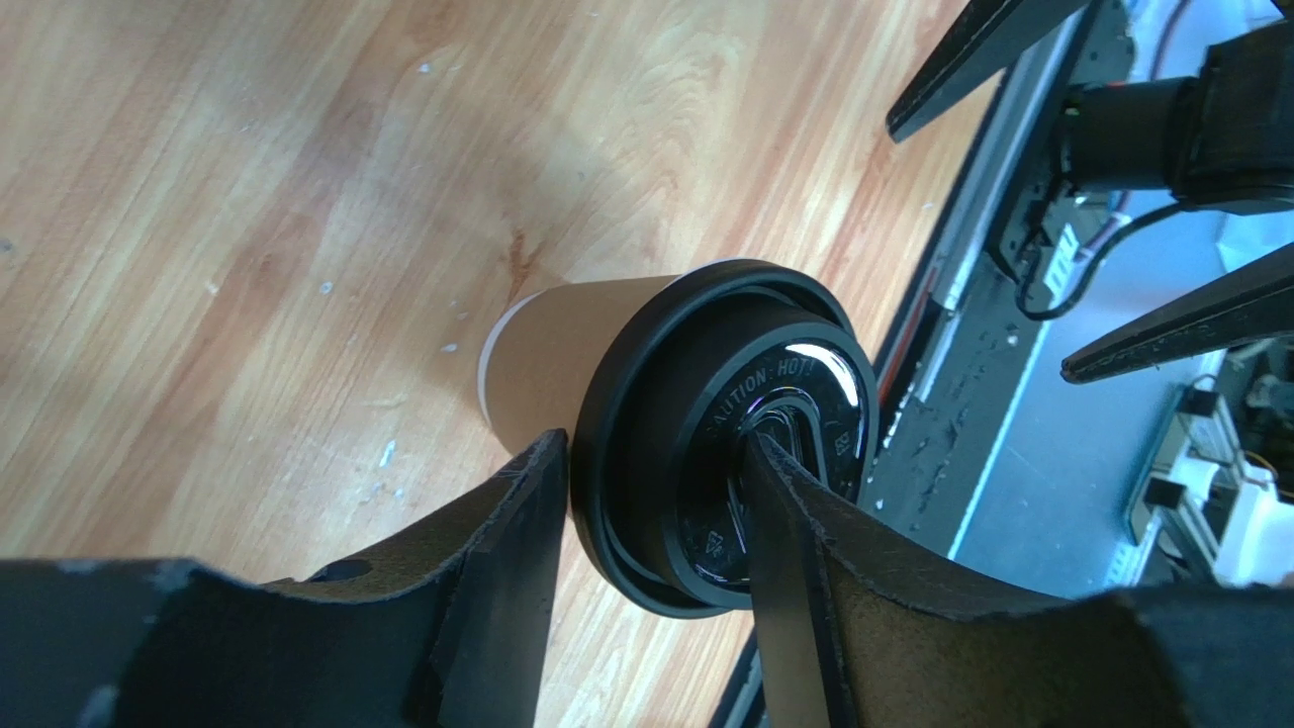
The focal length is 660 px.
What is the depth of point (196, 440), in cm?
17.3
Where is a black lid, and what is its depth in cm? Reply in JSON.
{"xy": [734, 360], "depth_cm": 13.3}
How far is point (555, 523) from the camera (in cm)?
12.9
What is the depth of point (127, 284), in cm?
15.8
